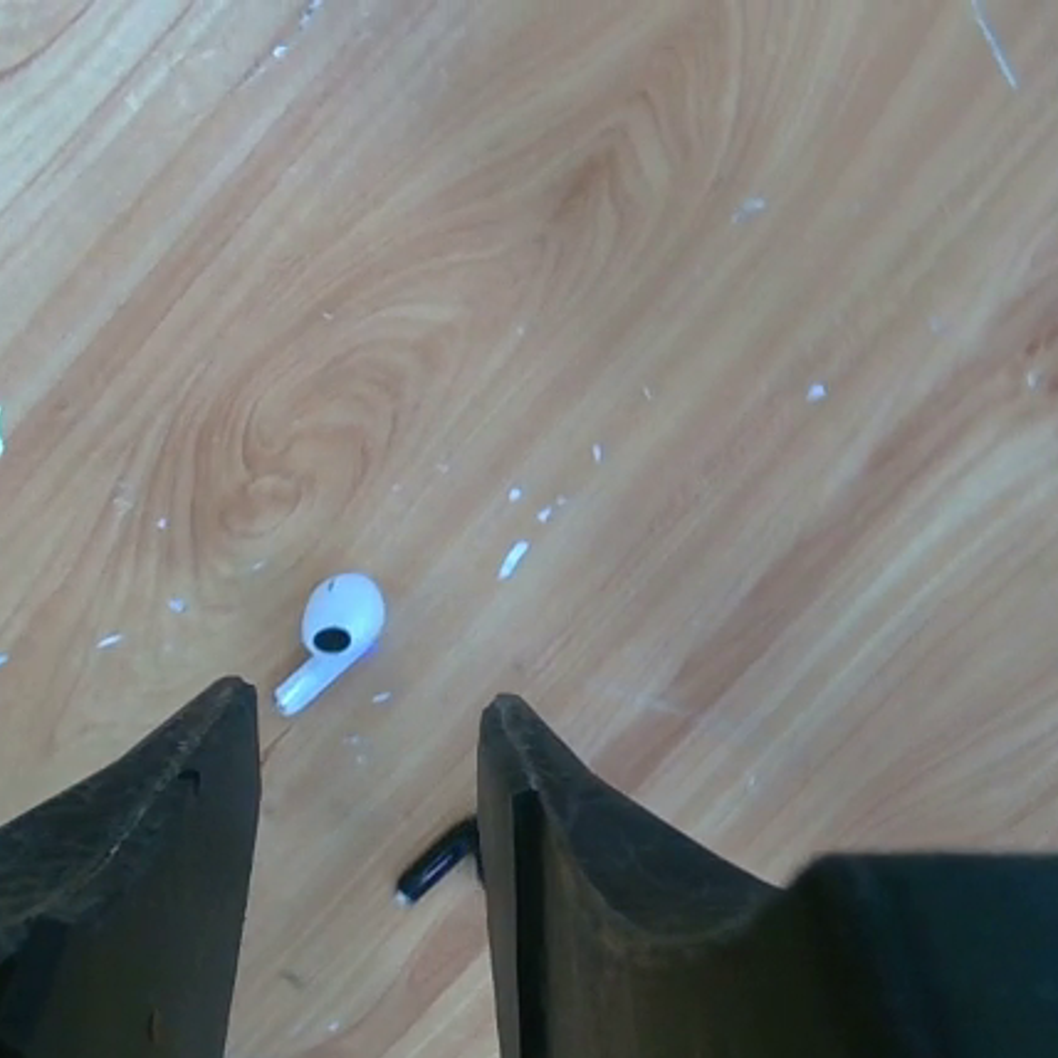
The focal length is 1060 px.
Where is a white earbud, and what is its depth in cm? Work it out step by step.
Pixel: (349, 611)
Opposite edges: (315, 698), (360, 575)
Size in the image = √((360 - 315)² + (698 - 575)²) = 131 px
True size ≈ 2.7 cm
Distance = focal length × true size / size in the image = 1060 × 2.7 / 131 = 21.8 cm
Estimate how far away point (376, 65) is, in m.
0.176
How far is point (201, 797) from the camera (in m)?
0.112
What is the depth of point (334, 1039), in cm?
24.3
